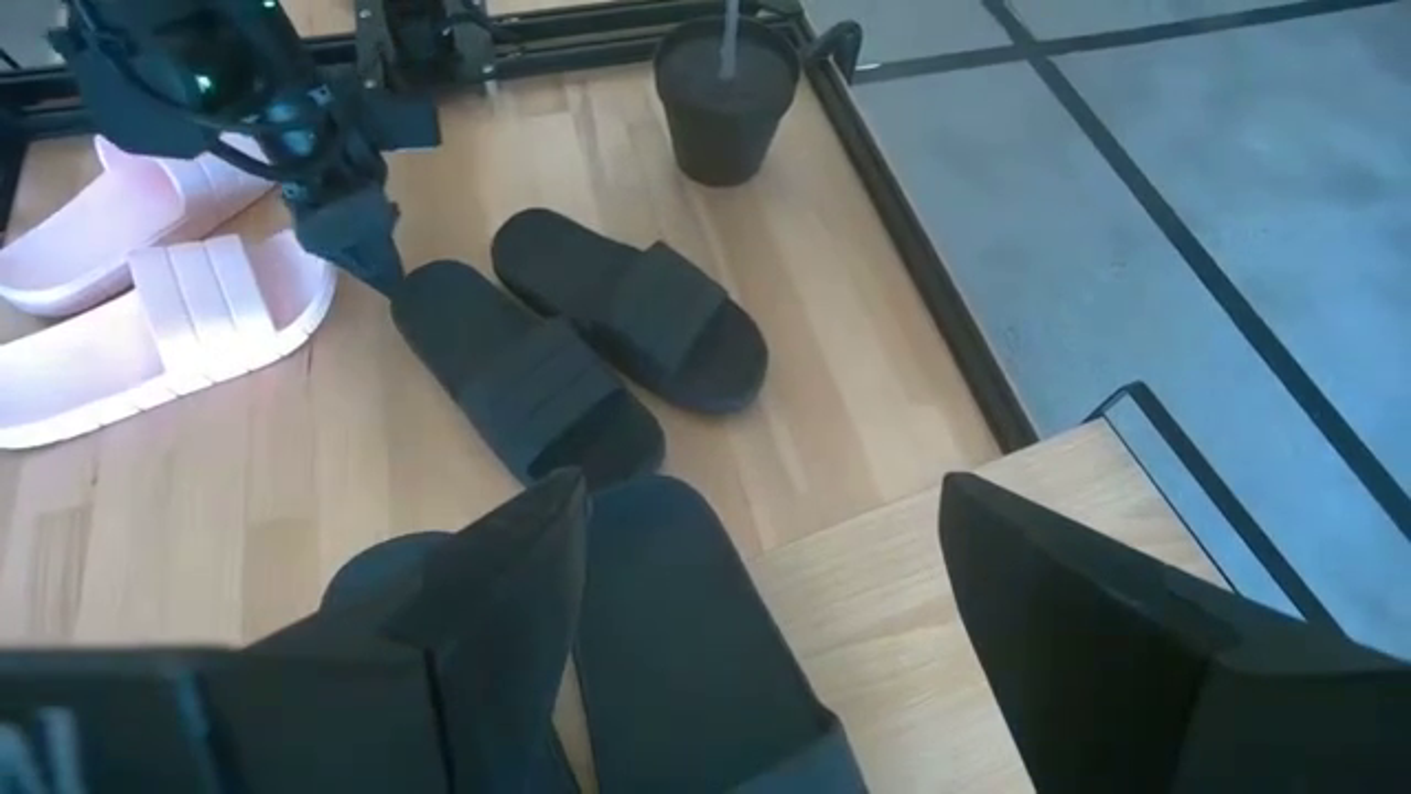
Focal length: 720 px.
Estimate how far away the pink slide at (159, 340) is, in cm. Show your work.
Real span ≈ 10.1 cm
Opposite edges: (129, 258), (180, 395)
Span in pixels = √((180 - 129)² + (395 - 258)²) = 146 px
Distance from the camera = focal length × real span / span in pixels = 720 × 10.1 / 146 = 49.8 cm
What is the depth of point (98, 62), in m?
0.348
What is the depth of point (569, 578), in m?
0.096
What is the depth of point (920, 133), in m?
2.034
